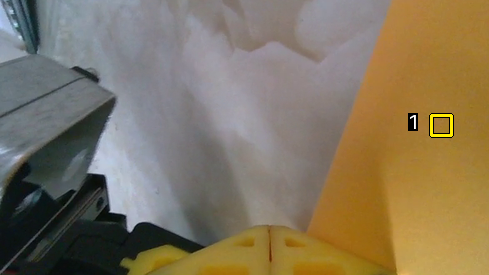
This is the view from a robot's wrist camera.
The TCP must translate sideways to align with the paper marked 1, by 33 millimetres right.
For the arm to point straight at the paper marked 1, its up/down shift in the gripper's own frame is 44 millimetres up.
